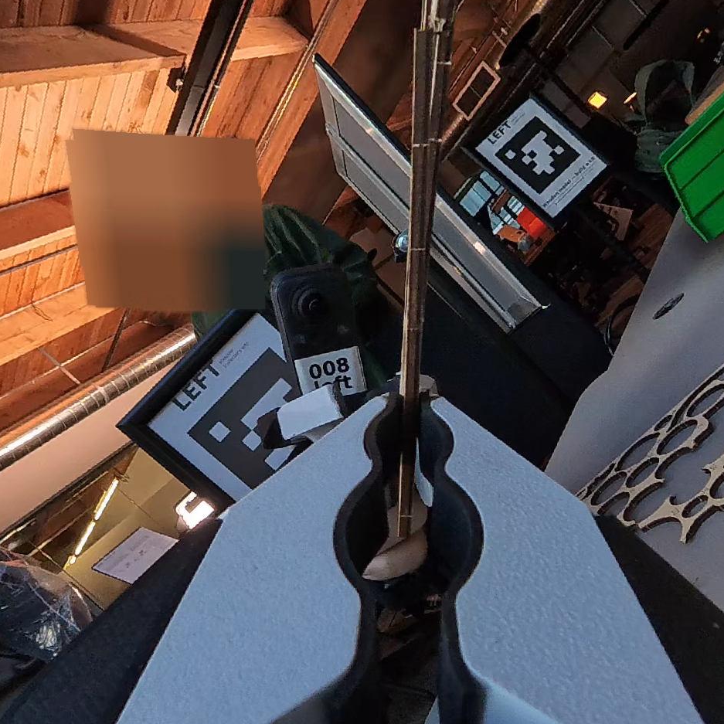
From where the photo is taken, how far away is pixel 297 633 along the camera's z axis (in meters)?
0.07

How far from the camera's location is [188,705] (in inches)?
2.57

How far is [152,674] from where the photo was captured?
0.07 metres

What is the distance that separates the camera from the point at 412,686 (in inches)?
16.84

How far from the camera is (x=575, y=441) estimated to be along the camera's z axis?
18.26 inches

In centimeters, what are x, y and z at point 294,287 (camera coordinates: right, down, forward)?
(-3.6, -3.7, 37.2)

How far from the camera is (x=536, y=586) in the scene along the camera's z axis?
3.06 inches

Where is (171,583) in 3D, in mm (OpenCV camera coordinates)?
(-25, 31, 83)

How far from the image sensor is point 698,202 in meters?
0.53

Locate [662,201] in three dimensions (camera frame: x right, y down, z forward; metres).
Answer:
(0.905, -0.453, 1.866)

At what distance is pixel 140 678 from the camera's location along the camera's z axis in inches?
2.72

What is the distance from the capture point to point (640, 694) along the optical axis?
0.06 meters
